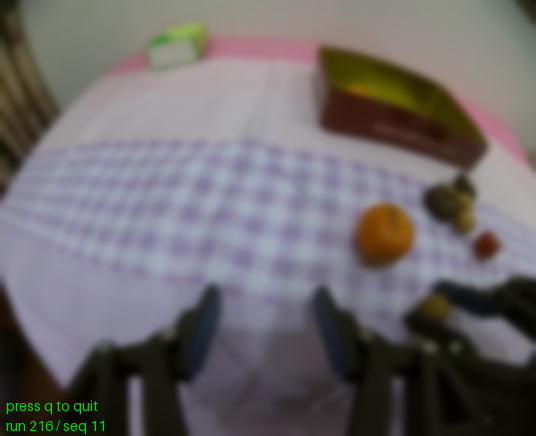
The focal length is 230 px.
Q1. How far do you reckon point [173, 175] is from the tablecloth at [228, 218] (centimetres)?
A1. 6.4

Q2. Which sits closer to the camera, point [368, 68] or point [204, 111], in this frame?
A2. point [204, 111]

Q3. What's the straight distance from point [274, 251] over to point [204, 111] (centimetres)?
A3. 18.5

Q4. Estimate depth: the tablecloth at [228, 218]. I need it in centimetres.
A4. 16.2

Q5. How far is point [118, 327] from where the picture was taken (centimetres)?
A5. 11.8

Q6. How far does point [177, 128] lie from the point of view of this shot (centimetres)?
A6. 22.0

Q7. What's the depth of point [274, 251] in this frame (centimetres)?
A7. 15.1

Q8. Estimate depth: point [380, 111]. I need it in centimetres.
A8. 18.4

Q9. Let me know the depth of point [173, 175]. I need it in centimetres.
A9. 17.7

